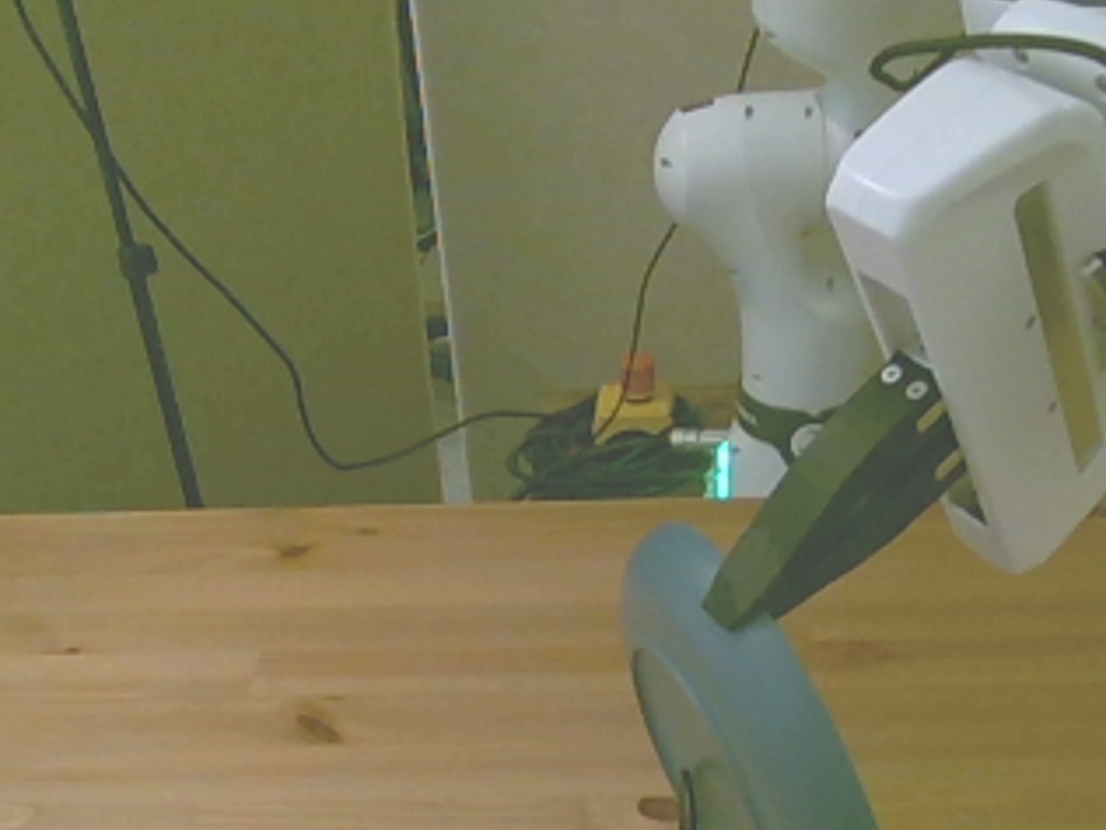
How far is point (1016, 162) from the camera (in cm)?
37.8
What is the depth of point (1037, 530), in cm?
50.4
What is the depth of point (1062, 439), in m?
0.480
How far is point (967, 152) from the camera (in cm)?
37.5
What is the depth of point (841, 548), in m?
0.451
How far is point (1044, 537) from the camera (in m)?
0.510
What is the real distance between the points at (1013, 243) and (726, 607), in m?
0.142
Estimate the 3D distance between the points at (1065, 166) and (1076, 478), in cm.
13.8
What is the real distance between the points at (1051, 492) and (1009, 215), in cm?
13.1
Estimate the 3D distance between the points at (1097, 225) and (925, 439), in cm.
8.2
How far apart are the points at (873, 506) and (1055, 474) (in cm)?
8.6
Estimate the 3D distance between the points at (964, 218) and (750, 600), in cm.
13.4
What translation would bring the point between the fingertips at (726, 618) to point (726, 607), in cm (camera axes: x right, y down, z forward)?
-0.1, -0.4, -0.7
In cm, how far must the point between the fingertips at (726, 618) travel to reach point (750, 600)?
1.5
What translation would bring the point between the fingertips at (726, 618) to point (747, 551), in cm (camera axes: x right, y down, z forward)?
0.7, -2.2, -0.4
